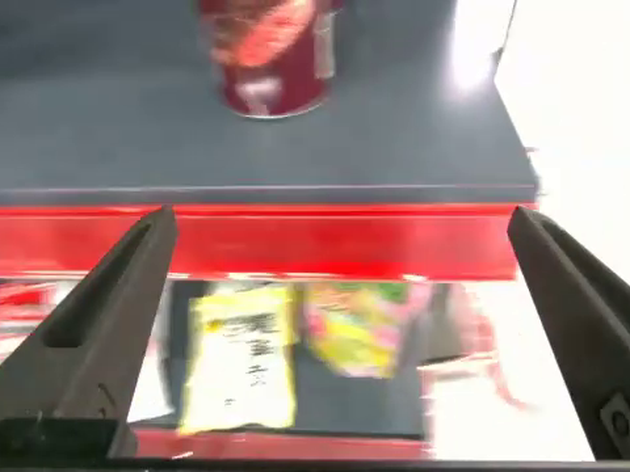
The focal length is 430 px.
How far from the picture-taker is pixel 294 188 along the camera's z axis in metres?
0.196

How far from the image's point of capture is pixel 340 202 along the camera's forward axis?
0.199m

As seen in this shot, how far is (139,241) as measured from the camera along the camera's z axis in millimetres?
102

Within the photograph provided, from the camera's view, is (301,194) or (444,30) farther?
(444,30)

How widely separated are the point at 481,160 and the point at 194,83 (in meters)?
0.174

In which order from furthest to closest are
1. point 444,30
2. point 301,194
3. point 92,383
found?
1. point 444,30
2. point 301,194
3. point 92,383

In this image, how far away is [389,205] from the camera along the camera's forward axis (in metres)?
0.199

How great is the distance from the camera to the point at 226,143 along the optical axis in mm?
220

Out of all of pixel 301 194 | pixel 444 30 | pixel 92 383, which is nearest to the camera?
pixel 92 383

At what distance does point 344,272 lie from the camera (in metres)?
0.215

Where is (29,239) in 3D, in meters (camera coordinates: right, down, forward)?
(-0.140, 0.002, 0.207)

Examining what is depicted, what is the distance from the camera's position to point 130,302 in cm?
8.9

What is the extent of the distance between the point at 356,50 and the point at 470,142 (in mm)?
110

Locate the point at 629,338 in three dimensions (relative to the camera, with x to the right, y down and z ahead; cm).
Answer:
(5.6, 1.8, 7.6)

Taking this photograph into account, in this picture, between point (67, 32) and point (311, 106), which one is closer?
point (311, 106)

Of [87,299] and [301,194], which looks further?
[301,194]

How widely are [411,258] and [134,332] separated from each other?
14.8 cm

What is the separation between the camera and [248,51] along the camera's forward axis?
206mm

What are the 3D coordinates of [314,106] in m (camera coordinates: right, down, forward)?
(0.000, -0.071, 0.238)

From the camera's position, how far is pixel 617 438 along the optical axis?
0.077 metres

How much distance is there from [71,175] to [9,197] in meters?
0.030

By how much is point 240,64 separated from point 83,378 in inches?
6.97

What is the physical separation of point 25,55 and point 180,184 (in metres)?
0.208
